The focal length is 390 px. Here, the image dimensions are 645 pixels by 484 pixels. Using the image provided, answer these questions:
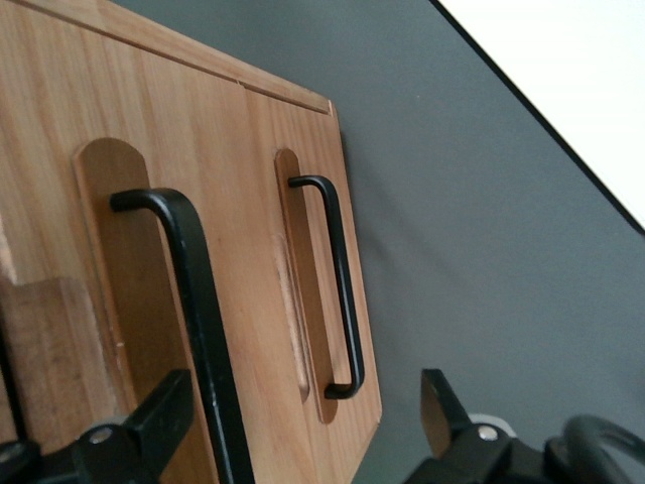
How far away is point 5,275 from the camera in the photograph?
0.11 m

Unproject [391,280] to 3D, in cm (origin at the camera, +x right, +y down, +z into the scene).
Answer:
(6.6, 3.9, 39.7)

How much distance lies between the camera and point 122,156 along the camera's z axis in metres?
0.15

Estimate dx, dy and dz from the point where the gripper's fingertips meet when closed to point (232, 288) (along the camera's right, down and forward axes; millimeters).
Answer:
(-41, -29, 52)

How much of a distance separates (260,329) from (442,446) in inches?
5.61

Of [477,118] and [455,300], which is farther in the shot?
[455,300]

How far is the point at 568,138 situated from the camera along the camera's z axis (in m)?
0.32

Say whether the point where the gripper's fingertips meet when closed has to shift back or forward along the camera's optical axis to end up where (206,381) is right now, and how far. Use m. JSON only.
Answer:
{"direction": "back", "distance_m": 0.020}

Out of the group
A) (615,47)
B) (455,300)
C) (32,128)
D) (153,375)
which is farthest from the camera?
(455,300)

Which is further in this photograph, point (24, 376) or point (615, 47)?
point (615, 47)

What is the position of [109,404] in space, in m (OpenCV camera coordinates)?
(-0.076, 0.057, 0.134)

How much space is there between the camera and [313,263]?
0.29 m

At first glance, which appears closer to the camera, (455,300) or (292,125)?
(292,125)

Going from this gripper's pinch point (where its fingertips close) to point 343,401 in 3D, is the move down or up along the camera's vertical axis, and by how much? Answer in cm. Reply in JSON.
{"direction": "down", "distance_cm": 7.8}

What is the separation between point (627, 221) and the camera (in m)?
0.31

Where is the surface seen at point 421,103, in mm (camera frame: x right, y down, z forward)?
(87, -128, 357)

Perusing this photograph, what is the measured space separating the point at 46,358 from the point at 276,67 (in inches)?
14.35

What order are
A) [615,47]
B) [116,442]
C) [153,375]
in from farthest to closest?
1. [615,47]
2. [153,375]
3. [116,442]

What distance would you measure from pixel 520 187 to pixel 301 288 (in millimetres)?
212

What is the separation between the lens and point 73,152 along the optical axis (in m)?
0.14

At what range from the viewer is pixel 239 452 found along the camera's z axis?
14.3 centimetres

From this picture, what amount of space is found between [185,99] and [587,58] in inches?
11.98

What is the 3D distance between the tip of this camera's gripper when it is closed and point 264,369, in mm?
77

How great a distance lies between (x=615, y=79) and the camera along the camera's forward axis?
297 mm

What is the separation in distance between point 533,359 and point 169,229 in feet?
1.15

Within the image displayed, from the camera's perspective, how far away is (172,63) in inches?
7.31

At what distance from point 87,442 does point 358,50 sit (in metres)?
0.37
